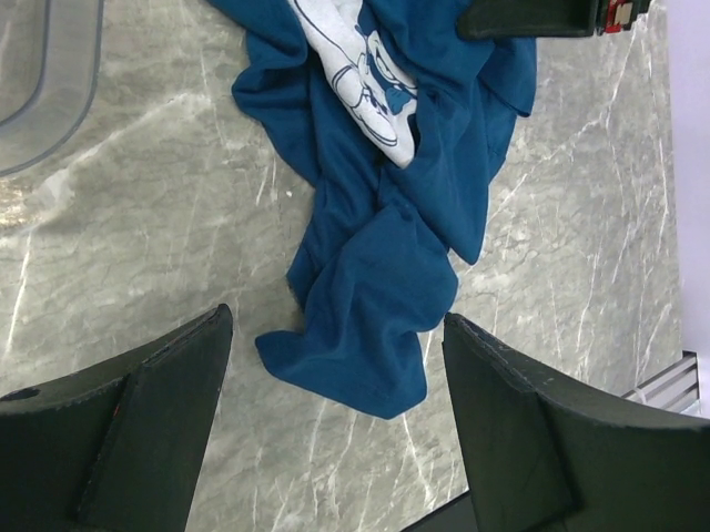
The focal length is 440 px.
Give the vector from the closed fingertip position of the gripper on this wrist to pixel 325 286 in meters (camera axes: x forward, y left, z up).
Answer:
(0.096, 0.010, 0.008)

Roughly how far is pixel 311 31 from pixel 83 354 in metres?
0.198

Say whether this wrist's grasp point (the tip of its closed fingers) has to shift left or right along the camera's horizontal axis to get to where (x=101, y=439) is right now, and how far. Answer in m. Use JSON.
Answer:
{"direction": "left", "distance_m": 0.038}

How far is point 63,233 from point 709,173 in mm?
737

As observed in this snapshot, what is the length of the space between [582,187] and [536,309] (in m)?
0.151

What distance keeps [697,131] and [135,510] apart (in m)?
0.754

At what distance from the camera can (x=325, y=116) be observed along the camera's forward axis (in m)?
0.243

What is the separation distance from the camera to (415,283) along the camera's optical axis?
0.264m

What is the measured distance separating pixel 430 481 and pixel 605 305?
0.978 feet

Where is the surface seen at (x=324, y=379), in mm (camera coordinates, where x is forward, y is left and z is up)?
(275, 18, -70)

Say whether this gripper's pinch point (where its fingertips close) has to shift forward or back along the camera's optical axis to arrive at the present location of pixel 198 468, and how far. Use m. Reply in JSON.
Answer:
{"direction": "back", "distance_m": 0.027}

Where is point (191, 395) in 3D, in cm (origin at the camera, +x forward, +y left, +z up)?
(11.4, 4.3, -3.3)

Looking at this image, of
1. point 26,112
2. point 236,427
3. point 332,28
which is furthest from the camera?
point 236,427

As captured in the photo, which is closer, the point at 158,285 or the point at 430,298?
the point at 158,285

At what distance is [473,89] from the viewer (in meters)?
0.293

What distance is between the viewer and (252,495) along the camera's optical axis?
25.9 cm

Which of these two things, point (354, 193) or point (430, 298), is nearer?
point (354, 193)

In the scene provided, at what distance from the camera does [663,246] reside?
1.896 ft

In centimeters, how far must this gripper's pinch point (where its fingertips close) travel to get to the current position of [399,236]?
10.5

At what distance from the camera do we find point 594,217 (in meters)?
0.474

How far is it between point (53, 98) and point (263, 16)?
0.112 meters

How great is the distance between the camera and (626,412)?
68 millimetres

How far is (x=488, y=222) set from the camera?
37.6 centimetres

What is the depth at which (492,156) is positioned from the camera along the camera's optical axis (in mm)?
342

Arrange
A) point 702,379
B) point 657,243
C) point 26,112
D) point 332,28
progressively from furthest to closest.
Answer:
point 702,379, point 657,243, point 332,28, point 26,112

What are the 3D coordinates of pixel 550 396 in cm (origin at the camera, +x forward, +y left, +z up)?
(7.9, -3.6, -2.3)
